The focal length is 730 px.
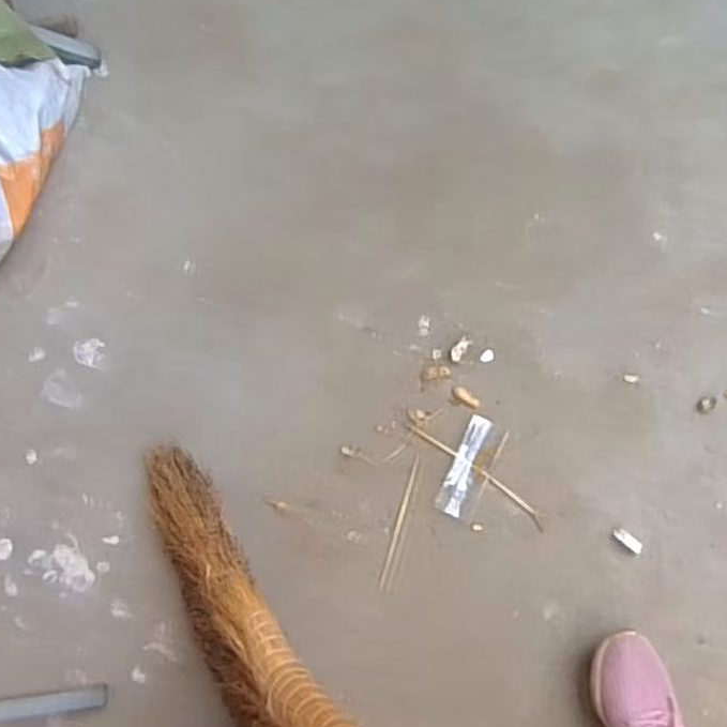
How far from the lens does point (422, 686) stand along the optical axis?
92.7cm

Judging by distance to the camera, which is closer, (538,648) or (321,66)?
(538,648)

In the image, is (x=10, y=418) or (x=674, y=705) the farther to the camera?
(x=10, y=418)

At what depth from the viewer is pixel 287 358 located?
989mm

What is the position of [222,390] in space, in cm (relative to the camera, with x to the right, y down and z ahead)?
(-19.8, 3.7, 100.2)

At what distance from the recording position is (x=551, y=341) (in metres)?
0.954

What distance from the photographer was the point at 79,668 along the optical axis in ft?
3.275

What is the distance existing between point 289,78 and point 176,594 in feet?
2.423

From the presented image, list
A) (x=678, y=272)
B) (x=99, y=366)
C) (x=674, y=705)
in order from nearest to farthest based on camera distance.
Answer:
(x=674, y=705) → (x=678, y=272) → (x=99, y=366)

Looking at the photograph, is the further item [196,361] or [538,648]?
[196,361]

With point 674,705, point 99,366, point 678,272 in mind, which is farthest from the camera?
point 99,366

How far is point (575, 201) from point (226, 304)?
48.0 cm

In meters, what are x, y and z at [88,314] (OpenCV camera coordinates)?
(-0.405, -0.072, 1.045)

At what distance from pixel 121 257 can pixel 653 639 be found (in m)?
0.858

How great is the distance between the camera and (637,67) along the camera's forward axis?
37.87 inches

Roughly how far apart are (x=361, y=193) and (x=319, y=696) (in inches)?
25.03

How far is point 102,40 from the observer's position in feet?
3.539

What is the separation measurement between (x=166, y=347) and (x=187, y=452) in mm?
152

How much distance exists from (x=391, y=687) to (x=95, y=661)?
1.373ft

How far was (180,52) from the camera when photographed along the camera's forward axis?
1073mm

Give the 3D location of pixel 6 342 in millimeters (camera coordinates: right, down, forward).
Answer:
(-533, -32, 1053)

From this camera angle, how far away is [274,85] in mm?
1044

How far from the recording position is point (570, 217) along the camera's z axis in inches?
38.06
